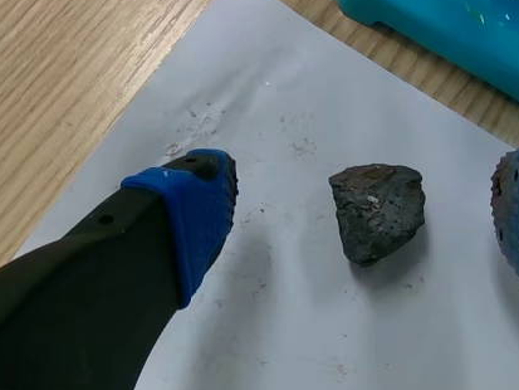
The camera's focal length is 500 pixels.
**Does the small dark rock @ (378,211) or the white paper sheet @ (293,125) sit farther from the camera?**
That would be the white paper sheet.

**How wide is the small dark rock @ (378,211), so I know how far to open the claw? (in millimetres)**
The small dark rock @ (378,211): about 22 mm.

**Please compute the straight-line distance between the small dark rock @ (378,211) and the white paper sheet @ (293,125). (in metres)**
Looks like 0.039 m.

